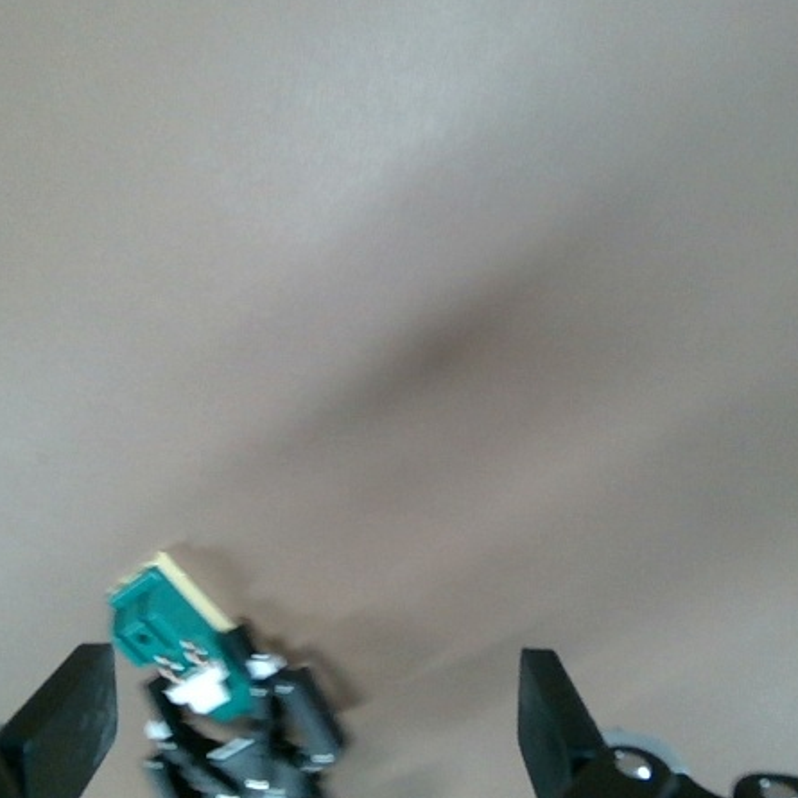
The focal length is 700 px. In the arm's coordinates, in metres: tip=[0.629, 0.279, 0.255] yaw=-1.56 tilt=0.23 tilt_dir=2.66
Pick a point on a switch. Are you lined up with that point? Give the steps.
Switch: pixel (165, 621)
Spot straight below the gripper: (395, 375)
Offset right in the image ≈ -0.140 m
Offset up in the image ≈ -0.151 m
Image right, in the arm's axes = (cos(yaw), sin(yaw)) = (cos(-1.56), sin(-1.56)) = (0.011, -1.000)
Image up, in the arm's axes = (-sin(yaw), cos(yaw)) = (1.000, 0.011)
Move = offset right × image right + offset up × image up = -0.140 × (0.011, -1.000) + (-0.151) × (1.000, 0.011) = (-0.153, 0.138) m
Goal = tip + move = (0.629, 0.279) + (-0.153, 0.138) = (0.476, 0.417) m
Distance to move = √((-0.153)² + 0.138²) = 0.206 m
Lined up (within 0.02 m)? 0.206 ≥ 0.02, so no
